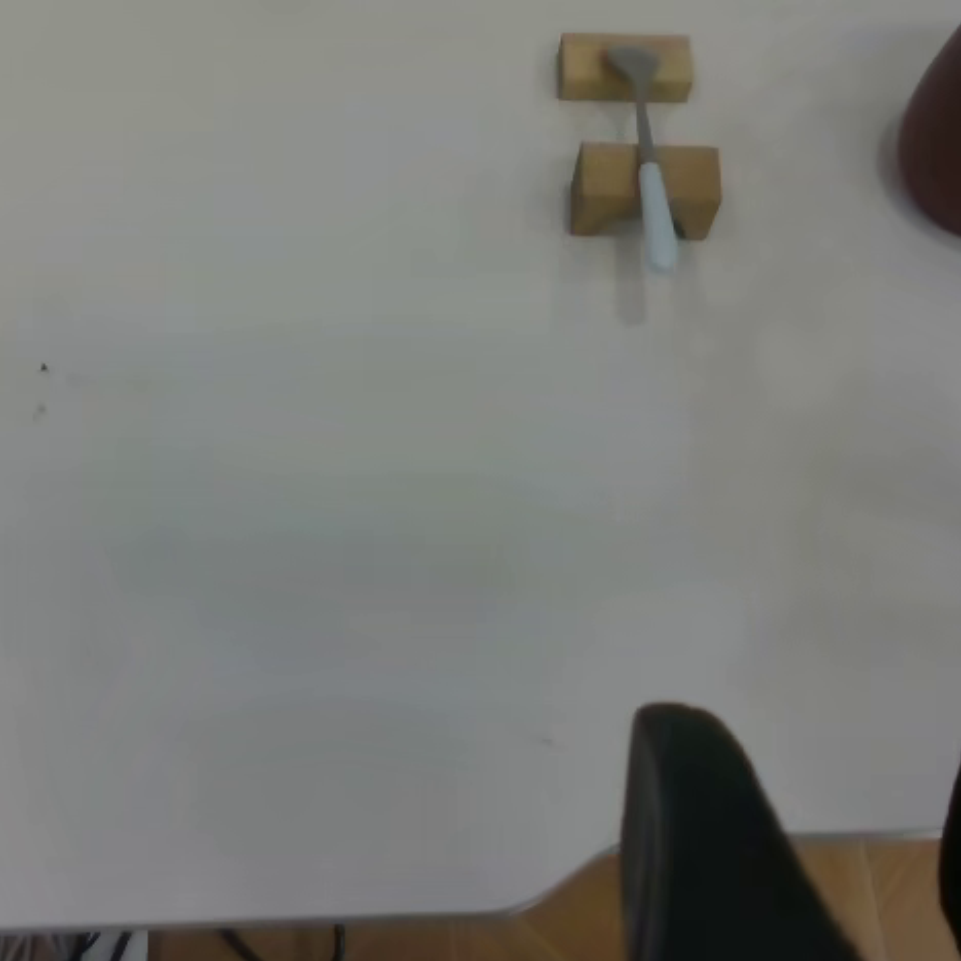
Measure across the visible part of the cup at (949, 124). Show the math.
True span ≈ 8.2 cm
Edge pixels: (949, 40), (949, 231)
Span in pixels = 231 - 40 = 191 px
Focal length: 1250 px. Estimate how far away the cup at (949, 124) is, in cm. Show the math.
Distance from the camera = focal length * true span / span in pixels = 1250 * 8.2 / 191 = 53.7 cm
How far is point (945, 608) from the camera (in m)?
0.50
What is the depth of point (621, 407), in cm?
54.0
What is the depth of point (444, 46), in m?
0.63
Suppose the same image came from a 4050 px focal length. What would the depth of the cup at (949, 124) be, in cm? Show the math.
Distance from the camera = focal length * true span / span in pixels = 4050 * 8.2 / 191 = 173.9 cm
